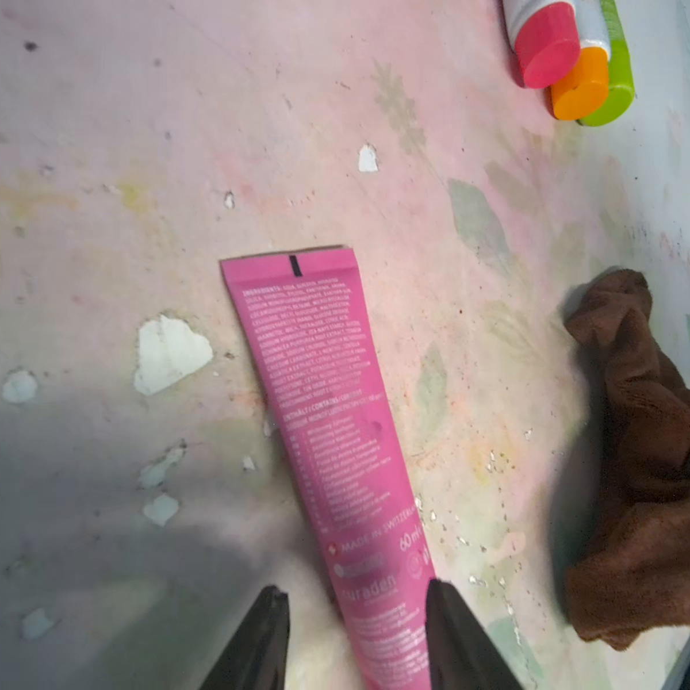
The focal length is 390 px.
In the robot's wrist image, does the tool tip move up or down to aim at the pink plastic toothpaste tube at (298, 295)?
Up
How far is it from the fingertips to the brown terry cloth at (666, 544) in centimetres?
Roughly 16.0 centimetres
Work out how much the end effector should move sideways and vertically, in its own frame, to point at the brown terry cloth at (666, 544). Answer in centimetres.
Right: 13.8 centimetres, down: 5.6 centimetres
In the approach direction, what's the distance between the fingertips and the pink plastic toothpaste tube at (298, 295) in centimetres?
Roughly 5.3 centimetres
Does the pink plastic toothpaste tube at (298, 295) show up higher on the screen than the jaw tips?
Yes
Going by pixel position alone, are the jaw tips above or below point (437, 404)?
Below
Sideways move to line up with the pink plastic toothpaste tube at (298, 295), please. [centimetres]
Left: 1.9 centimetres
